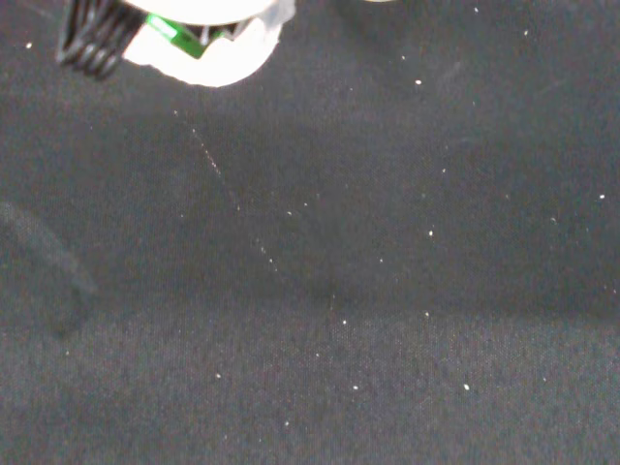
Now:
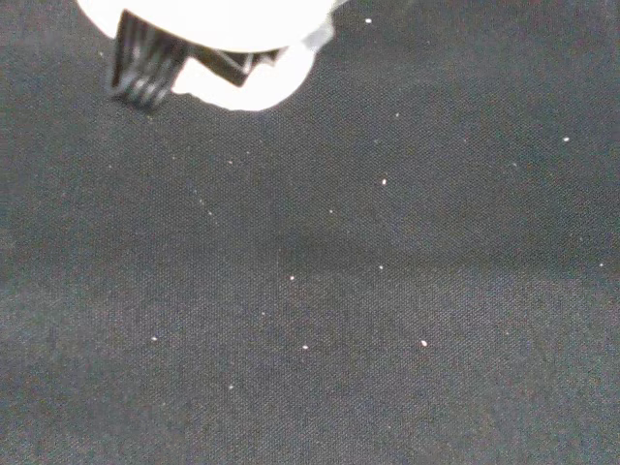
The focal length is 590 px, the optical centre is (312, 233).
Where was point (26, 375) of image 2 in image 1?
[102, 407]
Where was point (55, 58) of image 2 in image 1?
[135, 115]
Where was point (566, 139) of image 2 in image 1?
[602, 196]
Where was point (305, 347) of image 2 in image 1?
[356, 387]
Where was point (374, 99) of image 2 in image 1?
[423, 156]
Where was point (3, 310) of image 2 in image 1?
[83, 347]
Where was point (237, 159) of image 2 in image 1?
[296, 210]
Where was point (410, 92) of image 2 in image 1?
[456, 150]
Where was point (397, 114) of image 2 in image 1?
[444, 170]
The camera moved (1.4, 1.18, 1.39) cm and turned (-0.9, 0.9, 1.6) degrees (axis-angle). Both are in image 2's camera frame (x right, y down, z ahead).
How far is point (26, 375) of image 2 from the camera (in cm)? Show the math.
Match in image 1: (102, 407)
Lens distortion: small
Without the rotation = (102, 407) rotated by (0.9, -0.9, -1.6) degrees = (97, 404)
Disparity in x = 97 - 26 = 71 px
Pixels from centre = 97 - 312 = -215 px
Depth = (focal length * move right - pixels from centre * move ahead) / disparity = (590 * 1.4 - (-215) * 1.39) / 71 = (826 - (-298.85)) / 71 = 1124.85 / 71 = 15.8 cm
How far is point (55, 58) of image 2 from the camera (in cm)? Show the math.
Match in image 1: (135, 115)
Lens distortion: small
Without the rotation = (135, 115) rotated by (0.9, -0.9, -1.6) degrees = (121, 110)
Disparity in x = 121 - 55 = 66 px
Pixels from centre = 121 - 312 = -191 px
Depth = (focal length * move right - pixels from centre * move ahead) / disparity = (590 * 1.4 - (-191) * 1.39) / 66 = (826 - (-265.49)) / 66 = 1091.49 / 66 = 16.5 cm
